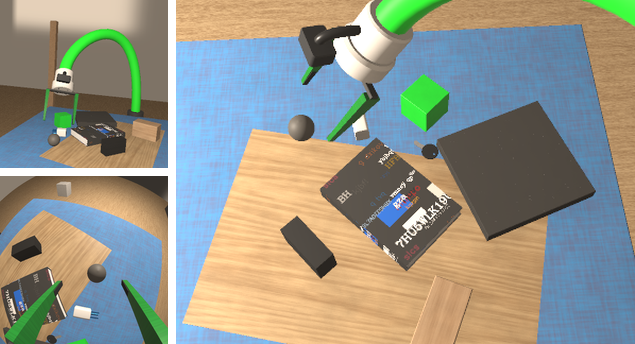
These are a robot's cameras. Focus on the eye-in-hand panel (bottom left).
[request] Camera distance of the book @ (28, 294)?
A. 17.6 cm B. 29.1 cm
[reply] A
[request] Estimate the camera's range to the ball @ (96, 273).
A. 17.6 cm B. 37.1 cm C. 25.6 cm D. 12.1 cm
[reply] A
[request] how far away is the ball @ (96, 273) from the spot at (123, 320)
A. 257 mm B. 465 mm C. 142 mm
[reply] C
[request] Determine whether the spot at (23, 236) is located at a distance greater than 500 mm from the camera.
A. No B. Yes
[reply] A
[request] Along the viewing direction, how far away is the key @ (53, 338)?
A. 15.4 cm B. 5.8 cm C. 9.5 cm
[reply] A
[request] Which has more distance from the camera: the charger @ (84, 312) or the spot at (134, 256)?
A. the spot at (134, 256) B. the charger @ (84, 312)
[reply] A
